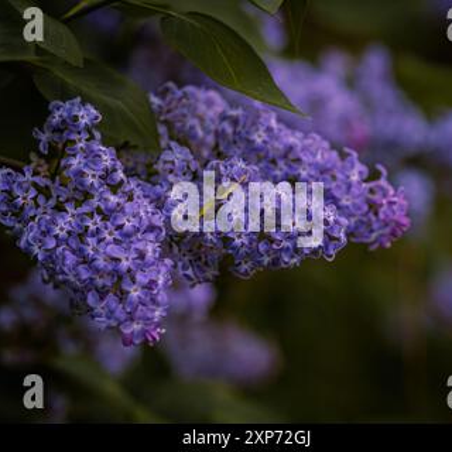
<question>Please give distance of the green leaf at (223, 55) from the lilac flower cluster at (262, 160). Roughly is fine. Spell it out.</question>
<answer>sixty-three millimetres</answer>
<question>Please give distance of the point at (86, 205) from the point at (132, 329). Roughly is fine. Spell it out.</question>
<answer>fifty-two millimetres</answer>
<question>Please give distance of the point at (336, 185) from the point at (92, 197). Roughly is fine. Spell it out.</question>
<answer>one hundred fifteen millimetres</answer>
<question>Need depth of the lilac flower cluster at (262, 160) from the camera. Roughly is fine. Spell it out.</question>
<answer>six hundred fifty-two millimetres</answer>
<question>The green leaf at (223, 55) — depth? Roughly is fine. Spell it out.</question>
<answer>six hundred seven millimetres</answer>
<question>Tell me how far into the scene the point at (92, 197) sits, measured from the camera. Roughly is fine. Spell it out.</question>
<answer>five hundred ninety millimetres</answer>
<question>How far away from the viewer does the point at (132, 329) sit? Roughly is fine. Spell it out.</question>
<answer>five hundred eighty-seven millimetres</answer>
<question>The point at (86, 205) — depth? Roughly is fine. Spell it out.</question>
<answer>five hundred eighty-three millimetres</answer>
